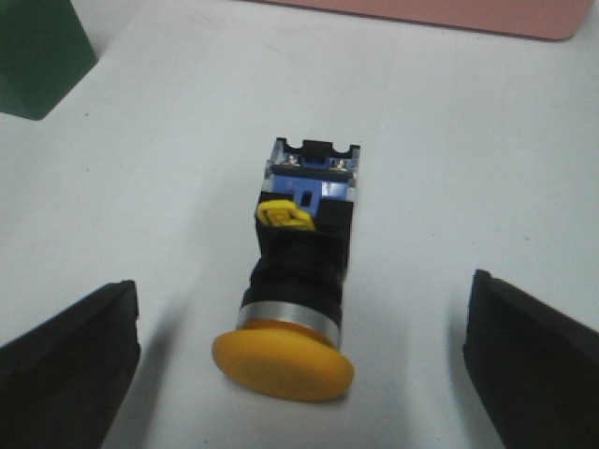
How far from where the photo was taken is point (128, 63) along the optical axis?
249 mm

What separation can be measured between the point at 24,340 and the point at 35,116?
182 mm

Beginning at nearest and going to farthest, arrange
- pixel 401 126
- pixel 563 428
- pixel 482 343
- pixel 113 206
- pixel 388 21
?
pixel 563 428, pixel 482 343, pixel 113 206, pixel 401 126, pixel 388 21

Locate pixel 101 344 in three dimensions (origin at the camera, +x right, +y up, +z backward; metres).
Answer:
(-0.036, -0.026, -0.084)

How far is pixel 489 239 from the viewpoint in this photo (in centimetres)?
17.3

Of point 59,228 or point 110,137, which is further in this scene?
point 110,137

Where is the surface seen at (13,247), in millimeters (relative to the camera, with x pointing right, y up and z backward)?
(-112, -17, -180)

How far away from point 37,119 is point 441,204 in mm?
190

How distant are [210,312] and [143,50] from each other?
0.542ft

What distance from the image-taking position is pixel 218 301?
0.534ft

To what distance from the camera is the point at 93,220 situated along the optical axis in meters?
0.187

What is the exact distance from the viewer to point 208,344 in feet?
0.504

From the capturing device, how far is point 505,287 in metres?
0.092

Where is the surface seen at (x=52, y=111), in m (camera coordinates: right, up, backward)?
(-0.121, 0.045, -0.227)

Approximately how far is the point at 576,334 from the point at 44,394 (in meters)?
0.081

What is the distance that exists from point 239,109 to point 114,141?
0.060 m

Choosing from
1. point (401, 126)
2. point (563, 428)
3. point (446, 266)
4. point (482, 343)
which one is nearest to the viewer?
point (563, 428)

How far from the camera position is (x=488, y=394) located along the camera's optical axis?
93mm

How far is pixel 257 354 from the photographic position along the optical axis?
0.119 m

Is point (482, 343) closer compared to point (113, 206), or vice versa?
point (482, 343)

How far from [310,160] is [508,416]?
0.093m

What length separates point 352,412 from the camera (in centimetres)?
13.9

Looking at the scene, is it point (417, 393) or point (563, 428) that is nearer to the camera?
point (563, 428)
